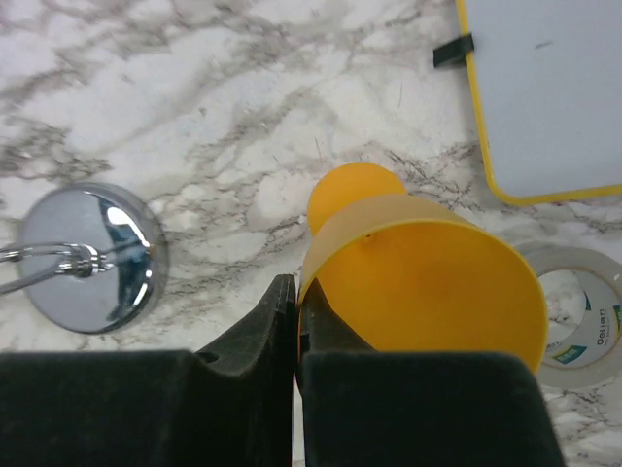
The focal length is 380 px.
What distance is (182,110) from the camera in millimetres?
348

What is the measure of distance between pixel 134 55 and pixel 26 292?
0.808ft

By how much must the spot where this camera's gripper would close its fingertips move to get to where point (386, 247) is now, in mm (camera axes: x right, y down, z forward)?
(42, -14, 44)

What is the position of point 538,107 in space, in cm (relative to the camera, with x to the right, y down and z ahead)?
(15.4, -8.8, 25.7)

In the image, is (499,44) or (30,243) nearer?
(499,44)

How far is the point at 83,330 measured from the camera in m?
0.354

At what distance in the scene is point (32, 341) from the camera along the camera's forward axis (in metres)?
0.386

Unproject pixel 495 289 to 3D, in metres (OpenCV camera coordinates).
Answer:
(0.070, 0.021, 0.146)

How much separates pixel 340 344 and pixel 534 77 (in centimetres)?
26.2

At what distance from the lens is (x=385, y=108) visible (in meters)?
0.328

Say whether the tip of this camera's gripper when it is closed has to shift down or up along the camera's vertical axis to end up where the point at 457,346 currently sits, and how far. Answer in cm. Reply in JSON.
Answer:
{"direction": "down", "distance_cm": 2.5}

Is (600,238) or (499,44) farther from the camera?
(600,238)

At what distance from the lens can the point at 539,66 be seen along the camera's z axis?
0.252m

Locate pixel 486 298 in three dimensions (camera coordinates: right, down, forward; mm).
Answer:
(69, 25, 151)

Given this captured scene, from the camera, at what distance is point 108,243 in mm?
343

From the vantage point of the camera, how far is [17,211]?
0.375 metres

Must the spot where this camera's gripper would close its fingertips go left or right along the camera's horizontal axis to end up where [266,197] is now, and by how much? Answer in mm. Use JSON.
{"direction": "left", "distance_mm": 37}

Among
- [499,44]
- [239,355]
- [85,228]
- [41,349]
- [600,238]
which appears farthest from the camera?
[41,349]

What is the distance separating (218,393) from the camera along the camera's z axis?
43 mm

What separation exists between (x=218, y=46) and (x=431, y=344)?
31.2 centimetres

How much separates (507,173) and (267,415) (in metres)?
0.282

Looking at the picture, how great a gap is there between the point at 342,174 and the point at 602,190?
0.164 meters

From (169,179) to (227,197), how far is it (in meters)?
0.059

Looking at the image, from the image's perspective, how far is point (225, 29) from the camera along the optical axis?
33.8cm

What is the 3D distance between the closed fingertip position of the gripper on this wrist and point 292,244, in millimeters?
199

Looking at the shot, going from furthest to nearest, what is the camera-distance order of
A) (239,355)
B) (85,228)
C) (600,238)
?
1. (85,228)
2. (600,238)
3. (239,355)
